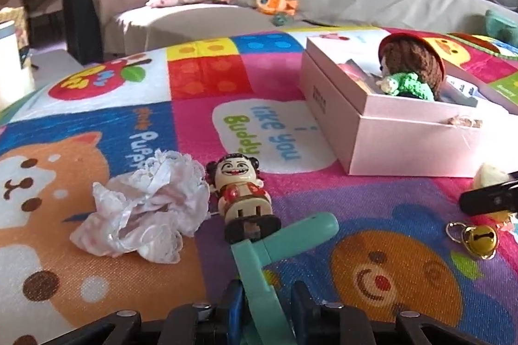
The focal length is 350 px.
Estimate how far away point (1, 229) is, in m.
0.181
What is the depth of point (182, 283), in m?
0.170
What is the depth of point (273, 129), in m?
0.310
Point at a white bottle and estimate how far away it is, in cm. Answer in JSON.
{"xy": [0, 39], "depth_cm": 41.1}
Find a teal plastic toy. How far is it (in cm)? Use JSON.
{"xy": [301, 237], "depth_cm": 16.1}
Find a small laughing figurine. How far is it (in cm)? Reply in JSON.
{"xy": [244, 203], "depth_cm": 18.7}
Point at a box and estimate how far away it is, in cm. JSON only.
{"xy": [378, 135], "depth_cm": 23.6}
